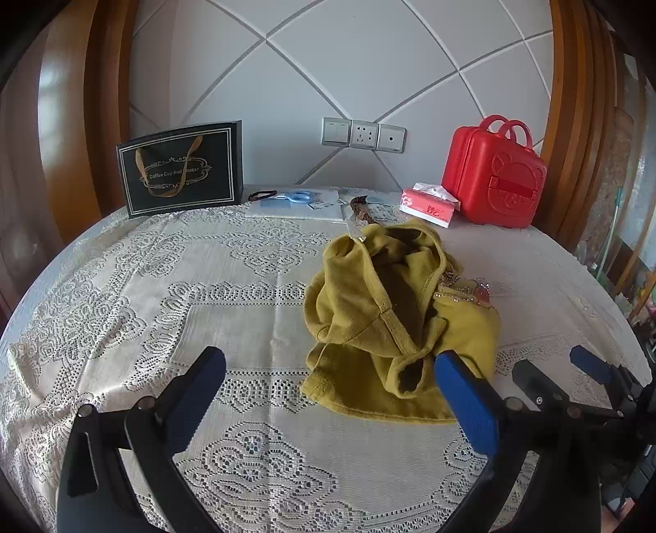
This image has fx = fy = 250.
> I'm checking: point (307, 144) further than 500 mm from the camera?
Yep
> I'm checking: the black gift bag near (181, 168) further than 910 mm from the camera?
Nope
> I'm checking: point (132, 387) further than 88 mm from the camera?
Yep
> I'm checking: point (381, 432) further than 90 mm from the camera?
Yep
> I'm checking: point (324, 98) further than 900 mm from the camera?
Nope
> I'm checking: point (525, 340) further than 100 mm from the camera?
Yep
